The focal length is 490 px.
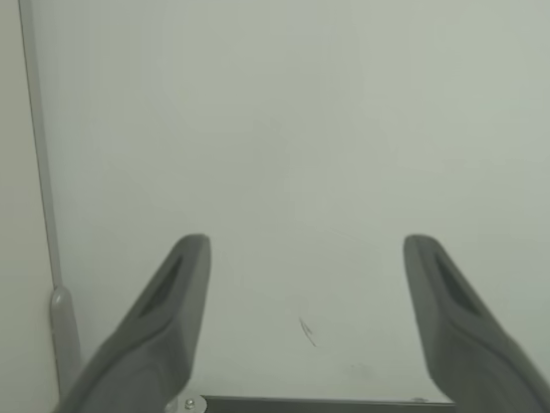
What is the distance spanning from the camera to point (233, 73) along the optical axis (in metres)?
0.55

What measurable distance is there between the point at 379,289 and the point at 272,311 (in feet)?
0.49

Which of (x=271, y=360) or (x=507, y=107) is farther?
(x=271, y=360)

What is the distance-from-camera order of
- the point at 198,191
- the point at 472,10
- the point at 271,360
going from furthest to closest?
the point at 271,360, the point at 198,191, the point at 472,10

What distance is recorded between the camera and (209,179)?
0.60m

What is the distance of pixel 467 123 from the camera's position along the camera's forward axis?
0.56 metres

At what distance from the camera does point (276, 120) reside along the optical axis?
57.0cm

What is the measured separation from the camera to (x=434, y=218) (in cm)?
62.0

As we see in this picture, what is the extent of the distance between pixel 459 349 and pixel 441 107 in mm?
520

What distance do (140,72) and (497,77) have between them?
0.40 meters

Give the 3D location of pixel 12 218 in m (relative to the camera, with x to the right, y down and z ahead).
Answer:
(-0.271, 0.012, 0.533)

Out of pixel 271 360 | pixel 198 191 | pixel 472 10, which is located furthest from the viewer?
pixel 271 360

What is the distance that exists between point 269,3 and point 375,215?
0.28 metres

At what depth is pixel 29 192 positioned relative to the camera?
55.9cm

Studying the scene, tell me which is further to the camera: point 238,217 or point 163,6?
point 238,217

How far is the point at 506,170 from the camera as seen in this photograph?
1.930 ft

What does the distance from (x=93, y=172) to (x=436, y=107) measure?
0.41 m

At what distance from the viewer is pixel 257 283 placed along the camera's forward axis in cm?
67.0

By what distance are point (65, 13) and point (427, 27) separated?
1.270ft

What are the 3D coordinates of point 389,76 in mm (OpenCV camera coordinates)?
(132, -147, 544)

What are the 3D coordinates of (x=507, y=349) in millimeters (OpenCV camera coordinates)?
(38, 23, 78)

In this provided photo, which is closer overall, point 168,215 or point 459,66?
point 459,66

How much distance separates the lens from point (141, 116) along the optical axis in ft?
1.88
